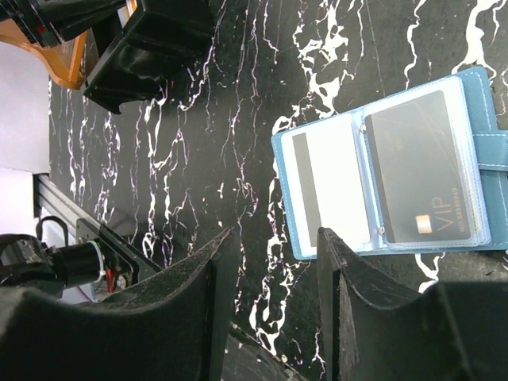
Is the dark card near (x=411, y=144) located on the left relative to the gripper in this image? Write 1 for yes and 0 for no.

0

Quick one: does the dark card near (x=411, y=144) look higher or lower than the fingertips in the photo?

higher

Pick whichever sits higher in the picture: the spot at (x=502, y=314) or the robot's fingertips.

the robot's fingertips

